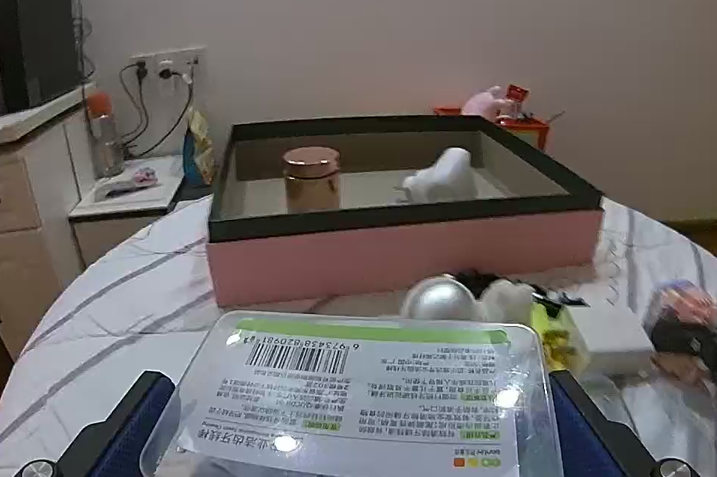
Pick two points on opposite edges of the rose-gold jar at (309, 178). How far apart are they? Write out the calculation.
True size ≈ 4.4 cm
Edge pixels: (285, 180), (339, 177)
Apparent size = √((339 - 285)² + (180 - 177)²) = 54 px
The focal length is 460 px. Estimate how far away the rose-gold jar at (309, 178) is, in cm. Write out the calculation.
Distance = focal length × true size / apparent size = 460 × 4.4 / 54 = 37.5 cm
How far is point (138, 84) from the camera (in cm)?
129.2
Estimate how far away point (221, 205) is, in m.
0.312
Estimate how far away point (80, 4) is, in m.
1.137
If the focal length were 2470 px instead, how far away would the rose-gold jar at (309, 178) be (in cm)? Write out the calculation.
Distance = focal length × true size / apparent size = 2470 × 4.4 / 54 = 201.3 cm
